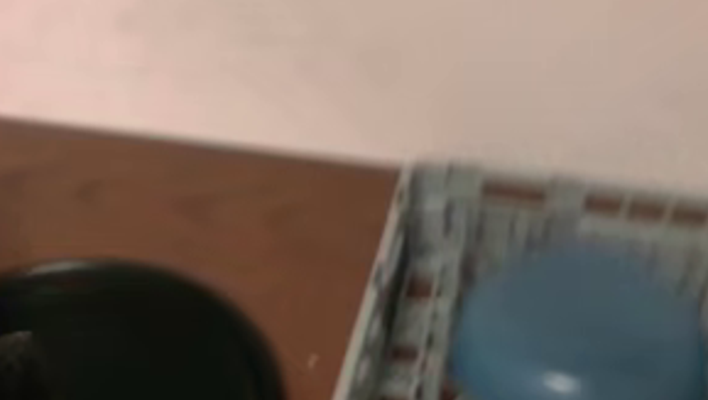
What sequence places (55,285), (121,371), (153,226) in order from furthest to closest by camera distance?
1. (153,226)
2. (55,285)
3. (121,371)

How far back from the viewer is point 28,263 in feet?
2.616

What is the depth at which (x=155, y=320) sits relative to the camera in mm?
728

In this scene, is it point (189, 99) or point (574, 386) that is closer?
point (574, 386)

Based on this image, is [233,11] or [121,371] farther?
[233,11]

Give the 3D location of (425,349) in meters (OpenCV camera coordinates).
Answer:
(0.061, 0.122, 0.675)

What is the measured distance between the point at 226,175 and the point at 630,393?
1.660 feet

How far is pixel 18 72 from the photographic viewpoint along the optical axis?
0.925 m

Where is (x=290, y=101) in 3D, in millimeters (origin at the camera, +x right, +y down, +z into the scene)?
(-66, -107, 864)

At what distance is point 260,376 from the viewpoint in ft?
2.205

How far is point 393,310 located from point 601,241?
200 mm

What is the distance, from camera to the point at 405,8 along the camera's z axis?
76.0cm

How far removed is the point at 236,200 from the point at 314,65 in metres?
0.163

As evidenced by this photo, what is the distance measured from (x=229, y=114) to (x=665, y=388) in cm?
54.7

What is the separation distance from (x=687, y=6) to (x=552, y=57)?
0.446 feet

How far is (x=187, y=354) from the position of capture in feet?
2.295

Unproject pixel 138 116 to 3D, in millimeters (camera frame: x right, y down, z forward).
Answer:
(-239, -96, 926)

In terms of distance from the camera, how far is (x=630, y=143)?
0.793 metres

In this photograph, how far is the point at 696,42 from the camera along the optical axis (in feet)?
2.322

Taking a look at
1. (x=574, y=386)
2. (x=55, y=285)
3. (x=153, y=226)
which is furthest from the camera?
(x=153, y=226)

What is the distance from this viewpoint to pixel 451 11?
75.0 cm

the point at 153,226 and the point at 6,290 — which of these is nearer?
the point at 6,290

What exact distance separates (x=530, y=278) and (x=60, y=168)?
21.51 inches
